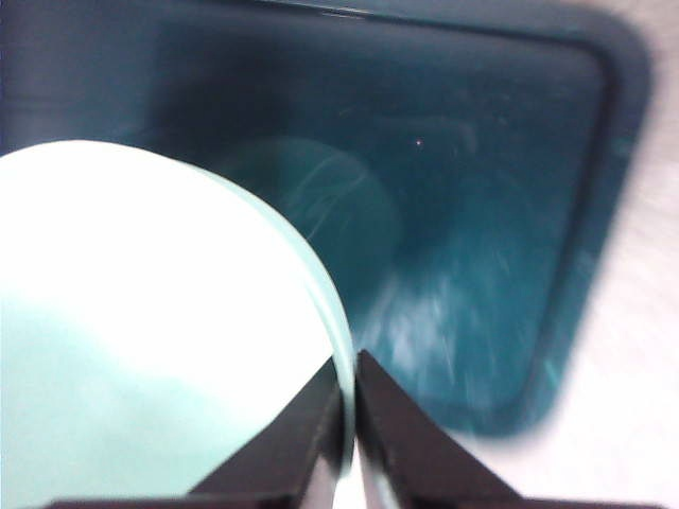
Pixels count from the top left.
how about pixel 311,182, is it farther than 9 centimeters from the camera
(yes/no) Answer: Yes
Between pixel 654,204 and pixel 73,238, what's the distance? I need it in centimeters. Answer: 18.6 centimeters
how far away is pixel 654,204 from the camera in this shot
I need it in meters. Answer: 0.165 meters
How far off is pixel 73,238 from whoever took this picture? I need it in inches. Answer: 5.4 inches
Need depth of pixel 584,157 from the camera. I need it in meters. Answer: 0.161 meters
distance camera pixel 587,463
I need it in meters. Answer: 0.194 meters
